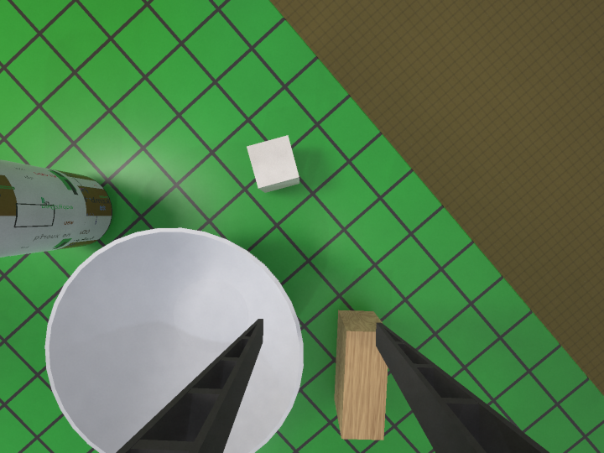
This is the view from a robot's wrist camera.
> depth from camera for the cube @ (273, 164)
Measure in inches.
7.4 inches
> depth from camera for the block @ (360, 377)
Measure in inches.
7.6 inches
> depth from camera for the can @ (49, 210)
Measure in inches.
6.6 inches
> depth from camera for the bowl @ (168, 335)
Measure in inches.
8.9 inches
